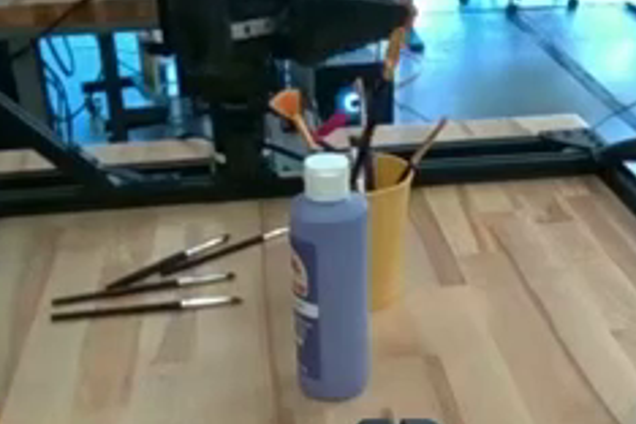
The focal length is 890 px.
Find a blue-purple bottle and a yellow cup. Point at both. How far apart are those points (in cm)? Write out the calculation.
Blue-purple bottle: at (330, 216), depth ≈ 53.2 cm
Yellow cup: at (392, 197), depth ≈ 64.2 cm
Gap in the image plane ≈ 5.2 cm
Depth gap = 64.2 - 53.2 = 11.0 cm
Distance = sqrt(gap in the image plane^2 + depth gap^2) = sqrt(5.2^2 + 11.0^2) = 12.2 cm
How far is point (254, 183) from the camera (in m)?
0.883
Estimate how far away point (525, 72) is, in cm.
355.2
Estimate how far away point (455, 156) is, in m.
0.959
